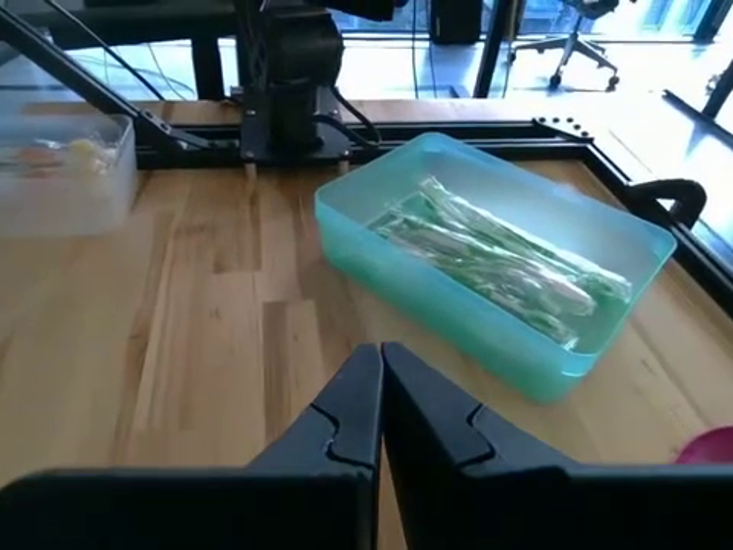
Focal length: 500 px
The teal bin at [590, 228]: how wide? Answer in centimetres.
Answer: About 26.2cm
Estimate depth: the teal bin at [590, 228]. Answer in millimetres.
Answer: About 449mm
